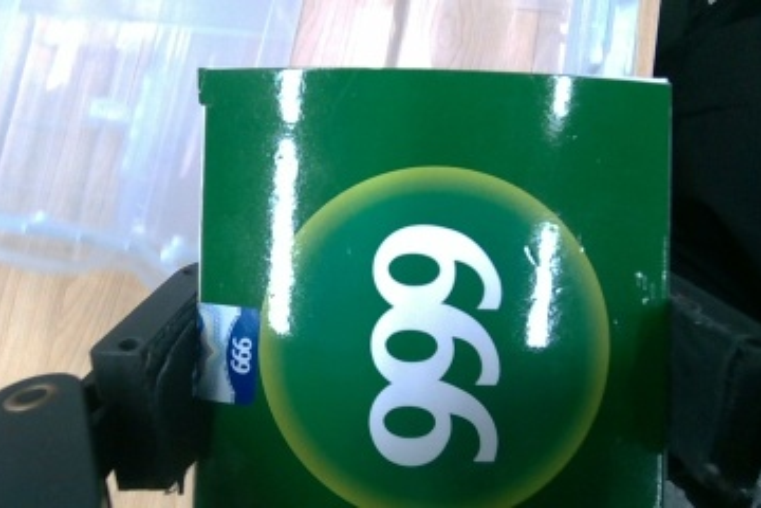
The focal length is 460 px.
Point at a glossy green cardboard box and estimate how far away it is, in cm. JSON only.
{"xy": [434, 261], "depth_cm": 7.1}
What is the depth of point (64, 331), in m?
0.310
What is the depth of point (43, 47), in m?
0.339
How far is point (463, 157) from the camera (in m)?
0.070
